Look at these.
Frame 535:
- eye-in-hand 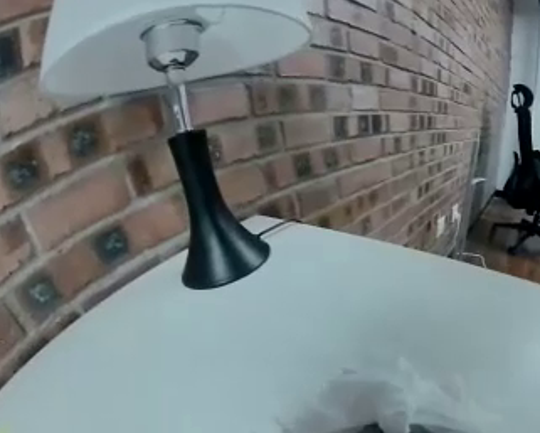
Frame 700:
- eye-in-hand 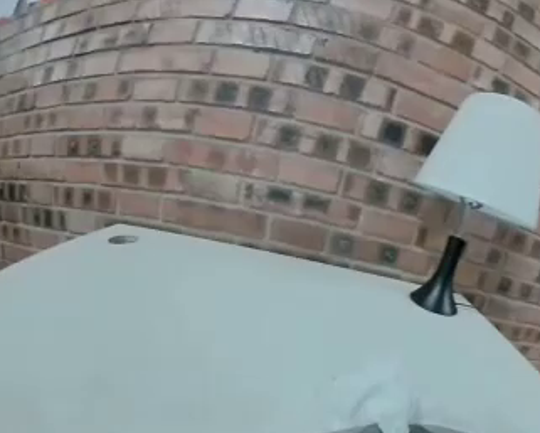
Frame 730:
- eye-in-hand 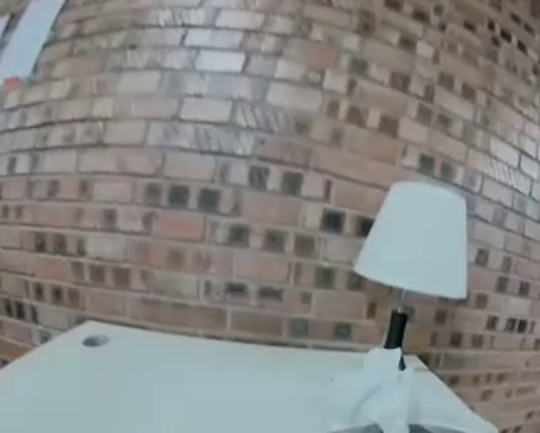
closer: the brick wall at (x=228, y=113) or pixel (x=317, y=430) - Pixel (x=317, y=430)
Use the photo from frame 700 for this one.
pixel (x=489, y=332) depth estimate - 28cm
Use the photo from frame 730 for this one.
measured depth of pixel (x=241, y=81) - 60cm
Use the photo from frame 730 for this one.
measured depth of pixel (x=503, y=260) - 49cm
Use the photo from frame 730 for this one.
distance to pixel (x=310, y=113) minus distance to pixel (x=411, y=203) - 21cm
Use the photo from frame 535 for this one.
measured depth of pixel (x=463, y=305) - 14cm
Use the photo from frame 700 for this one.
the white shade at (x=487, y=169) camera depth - 26cm
